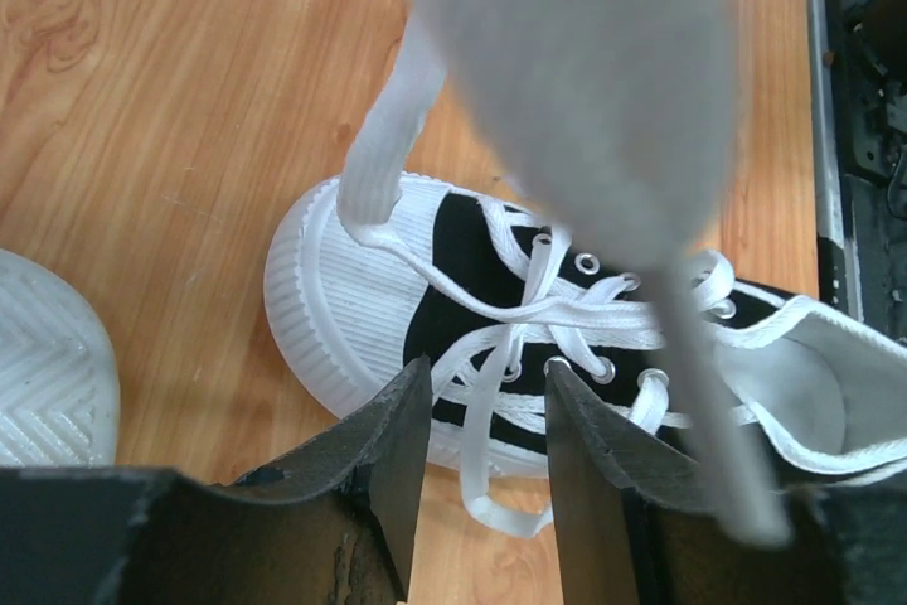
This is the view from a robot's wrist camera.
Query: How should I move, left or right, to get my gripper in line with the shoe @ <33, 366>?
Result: To grasp the shoe @ <33, 366>, the jaws have to slide left.
